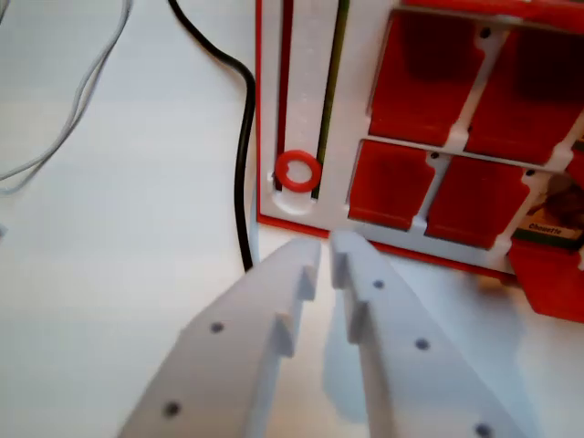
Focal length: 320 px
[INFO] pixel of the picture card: [553, 211]
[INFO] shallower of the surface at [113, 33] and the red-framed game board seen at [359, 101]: the red-framed game board seen at [359, 101]
